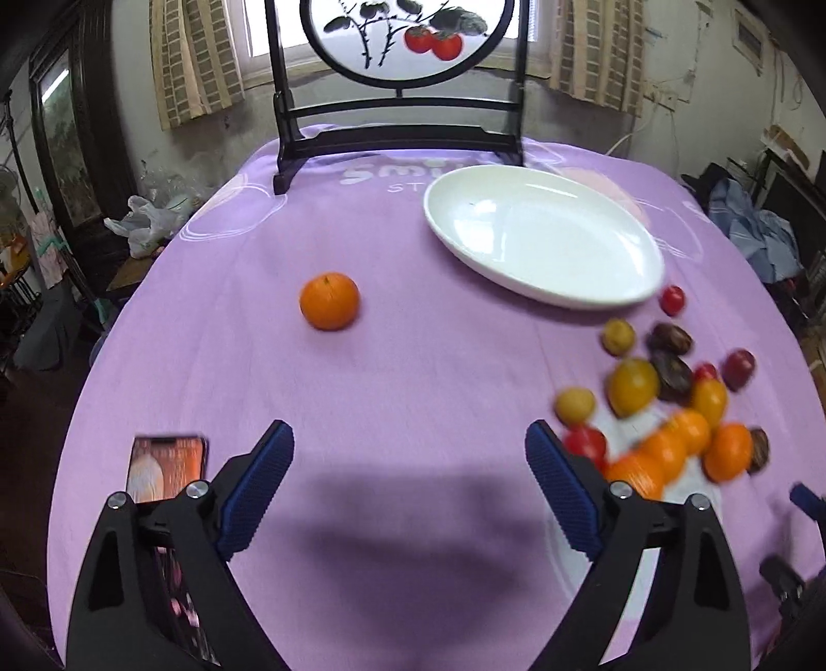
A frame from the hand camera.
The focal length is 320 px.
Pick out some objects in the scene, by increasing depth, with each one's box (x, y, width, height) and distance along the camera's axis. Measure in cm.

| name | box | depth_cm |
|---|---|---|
| orange fruit | [603, 451, 62, 49] | 12.3 |
| red cherry tomato | [563, 424, 44, 47] | 14.9 |
| dark brown fruit | [649, 349, 44, 55] | 17.3 |
| dark brown fruit | [647, 323, 46, 33] | 18.3 |
| orange fruit | [299, 273, 61, 58] | 21.4 |
| red cherry tomato | [660, 285, 26, 32] | 22.8 |
| white oval plate | [424, 165, 240, 145] | 29.5 |

